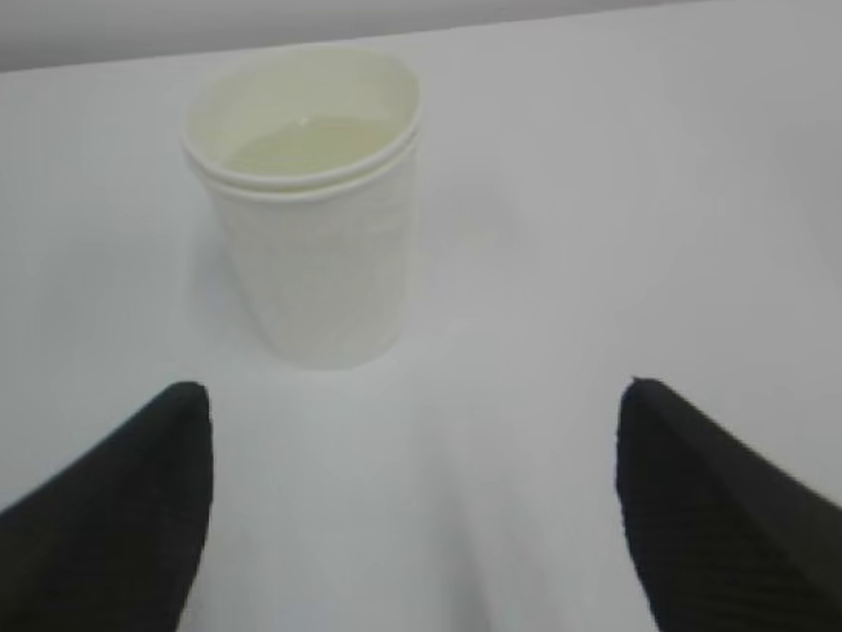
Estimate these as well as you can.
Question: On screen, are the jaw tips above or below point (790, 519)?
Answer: above

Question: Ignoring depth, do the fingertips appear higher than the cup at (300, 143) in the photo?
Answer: no

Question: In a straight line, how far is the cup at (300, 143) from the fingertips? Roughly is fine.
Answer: 15 cm

